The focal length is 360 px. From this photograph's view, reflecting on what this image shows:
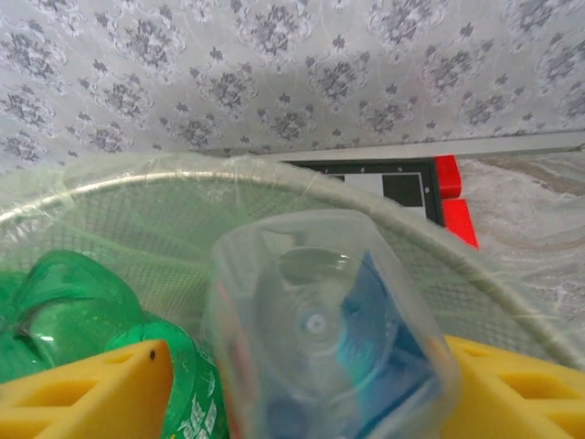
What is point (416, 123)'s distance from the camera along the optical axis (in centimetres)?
43.6

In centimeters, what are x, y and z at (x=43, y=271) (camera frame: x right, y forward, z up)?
(-8.4, 11.9, -1.7)

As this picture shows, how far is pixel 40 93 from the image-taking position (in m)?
0.37

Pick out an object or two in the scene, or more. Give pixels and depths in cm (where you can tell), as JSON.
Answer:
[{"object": "part-filled bin", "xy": [137, 175], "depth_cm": 11.7}, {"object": "clear bottle", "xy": [321, 329]}]

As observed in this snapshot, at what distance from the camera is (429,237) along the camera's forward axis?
0.10 m

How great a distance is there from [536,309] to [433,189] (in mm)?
302

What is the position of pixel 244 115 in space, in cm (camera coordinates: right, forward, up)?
(-5.7, 41.4, 12.1)

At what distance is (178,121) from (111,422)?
1.306ft

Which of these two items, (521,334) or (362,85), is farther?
(362,85)

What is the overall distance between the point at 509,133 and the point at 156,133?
17.62 inches

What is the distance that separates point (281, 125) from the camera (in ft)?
1.42

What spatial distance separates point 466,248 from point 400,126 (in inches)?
14.63

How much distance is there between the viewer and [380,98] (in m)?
0.40

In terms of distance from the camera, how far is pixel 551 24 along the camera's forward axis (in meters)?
0.32

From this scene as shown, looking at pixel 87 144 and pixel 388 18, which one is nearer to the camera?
pixel 388 18

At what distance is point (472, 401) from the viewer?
0.226 ft

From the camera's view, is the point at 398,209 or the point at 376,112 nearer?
the point at 398,209

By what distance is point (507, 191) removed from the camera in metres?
0.41
